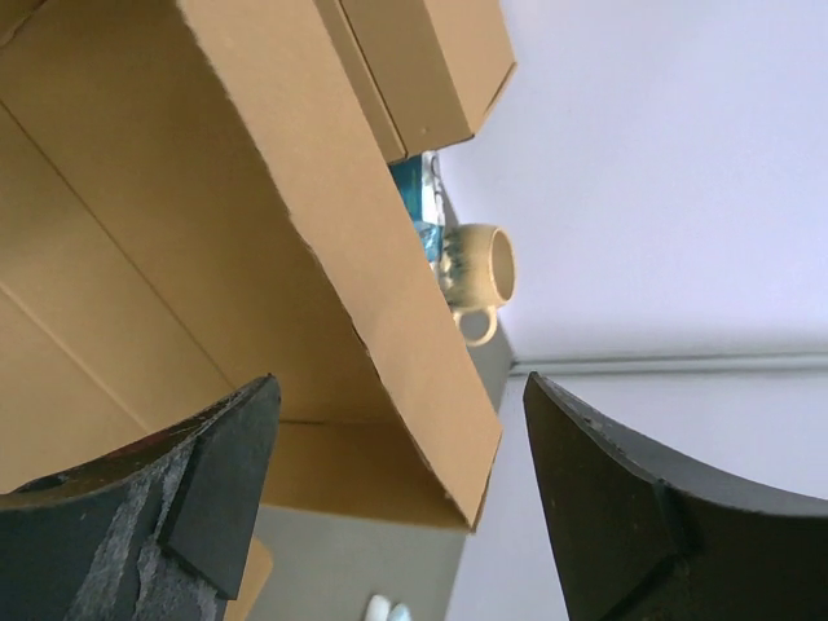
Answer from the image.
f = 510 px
Q1. If the gripper must avoid moving toward the mug seen at (x=479, y=258), should it shift right or left in the camera image?
A1. left

Q2. If this photo were mirrored side-to-side, on which side of centre would the box seen at (x=131, y=239) be: left or right?
A2. right

Q3. Should the operator aim the camera further right or left to push the box seen at (x=131, y=239) out of the frame sooner?
A3. right

